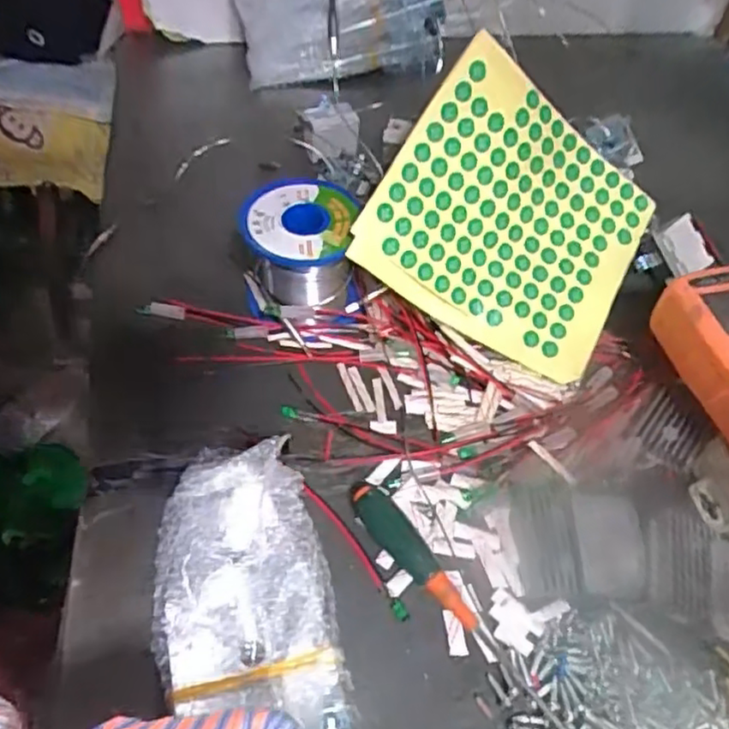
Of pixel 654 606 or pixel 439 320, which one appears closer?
pixel 654 606

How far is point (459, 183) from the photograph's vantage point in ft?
1.17

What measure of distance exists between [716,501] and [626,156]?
268 mm

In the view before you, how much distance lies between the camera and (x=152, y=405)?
395mm

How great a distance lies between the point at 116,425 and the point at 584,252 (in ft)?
0.98

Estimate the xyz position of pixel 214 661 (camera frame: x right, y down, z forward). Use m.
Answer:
(-0.056, 0.112, 0.252)

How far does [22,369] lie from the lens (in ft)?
3.40

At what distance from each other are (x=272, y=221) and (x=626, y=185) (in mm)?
212

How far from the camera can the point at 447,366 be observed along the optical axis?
370 mm

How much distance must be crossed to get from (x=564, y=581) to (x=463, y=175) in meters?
0.21

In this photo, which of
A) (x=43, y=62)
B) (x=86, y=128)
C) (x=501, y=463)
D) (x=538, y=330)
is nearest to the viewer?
(x=501, y=463)

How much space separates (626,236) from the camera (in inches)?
15.58

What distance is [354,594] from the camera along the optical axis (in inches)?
11.48

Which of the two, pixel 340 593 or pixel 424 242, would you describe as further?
pixel 424 242

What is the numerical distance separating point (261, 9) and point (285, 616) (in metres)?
0.49

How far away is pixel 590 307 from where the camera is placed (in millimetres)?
381

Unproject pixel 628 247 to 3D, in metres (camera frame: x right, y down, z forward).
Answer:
(0.159, -0.070, 0.395)

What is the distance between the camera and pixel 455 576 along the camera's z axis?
29.7cm

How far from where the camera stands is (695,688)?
0.890 feet

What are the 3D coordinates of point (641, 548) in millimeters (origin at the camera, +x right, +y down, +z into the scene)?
(127, 85, 301)

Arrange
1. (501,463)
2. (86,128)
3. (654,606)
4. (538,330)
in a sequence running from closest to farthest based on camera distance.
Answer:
(654,606) → (501,463) → (538,330) → (86,128)

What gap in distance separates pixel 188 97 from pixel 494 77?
1.077 ft

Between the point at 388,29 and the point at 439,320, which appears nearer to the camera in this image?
the point at 439,320
